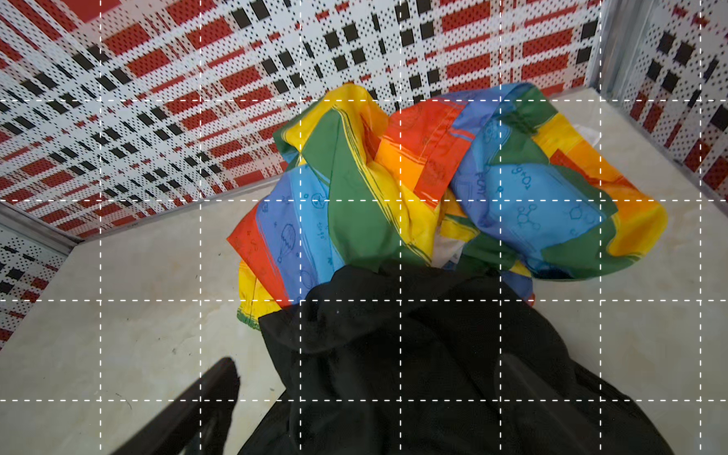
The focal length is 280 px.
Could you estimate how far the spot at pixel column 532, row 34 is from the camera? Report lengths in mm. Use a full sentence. Measured from the camera, the spot at pixel column 532, row 34 is 399 mm away.
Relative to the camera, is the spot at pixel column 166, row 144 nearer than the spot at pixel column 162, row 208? Yes
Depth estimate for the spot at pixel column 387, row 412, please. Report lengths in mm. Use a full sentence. Along the camera's viewing axis, the spot at pixel column 387, row 412 is 159 mm out.
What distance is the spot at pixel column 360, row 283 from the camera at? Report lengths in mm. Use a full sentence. The photo places the spot at pixel column 360, row 283 at a depth of 185 mm.
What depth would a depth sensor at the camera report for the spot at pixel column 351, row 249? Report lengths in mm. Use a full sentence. The spot at pixel column 351, row 249 is at a depth of 215 mm.
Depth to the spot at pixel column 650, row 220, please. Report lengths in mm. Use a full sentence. From the lens, the spot at pixel column 650, row 220 is about 241 mm away.
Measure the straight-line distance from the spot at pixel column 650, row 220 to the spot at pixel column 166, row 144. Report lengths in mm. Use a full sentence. The estimated distance from the spot at pixel column 166, row 144 to the spot at pixel column 650, row 220 is 728 mm.
